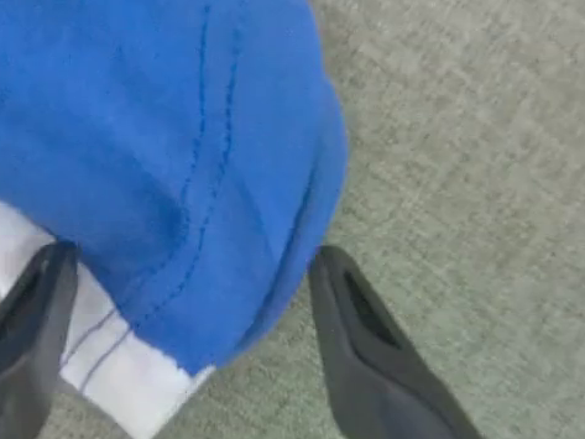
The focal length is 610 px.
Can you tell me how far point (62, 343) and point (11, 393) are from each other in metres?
0.018

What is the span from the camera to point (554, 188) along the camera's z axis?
12.5 centimetres

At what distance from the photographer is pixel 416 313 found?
0.401ft

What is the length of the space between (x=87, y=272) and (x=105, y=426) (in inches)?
1.28

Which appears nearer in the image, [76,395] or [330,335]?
[330,335]

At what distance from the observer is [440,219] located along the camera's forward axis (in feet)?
0.396

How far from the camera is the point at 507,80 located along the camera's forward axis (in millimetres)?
120

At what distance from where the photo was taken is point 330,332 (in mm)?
92

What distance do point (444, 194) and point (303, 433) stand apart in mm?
54

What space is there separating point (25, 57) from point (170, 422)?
73 millimetres

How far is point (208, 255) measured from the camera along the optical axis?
103mm

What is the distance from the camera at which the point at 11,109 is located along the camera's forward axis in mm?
95

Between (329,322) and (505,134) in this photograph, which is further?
(505,134)

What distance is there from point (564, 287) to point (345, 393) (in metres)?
0.061

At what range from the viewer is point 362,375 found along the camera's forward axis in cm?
8.3

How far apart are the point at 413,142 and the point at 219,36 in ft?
0.139

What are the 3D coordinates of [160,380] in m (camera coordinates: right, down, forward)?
(-0.024, 0.029, 0.110)

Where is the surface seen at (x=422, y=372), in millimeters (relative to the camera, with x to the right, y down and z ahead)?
(16, 19, 82)

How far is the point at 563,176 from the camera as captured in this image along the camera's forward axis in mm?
125

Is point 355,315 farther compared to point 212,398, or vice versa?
point 212,398

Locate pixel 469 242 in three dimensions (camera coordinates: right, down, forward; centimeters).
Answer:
(3.3, 0.4, 12.3)
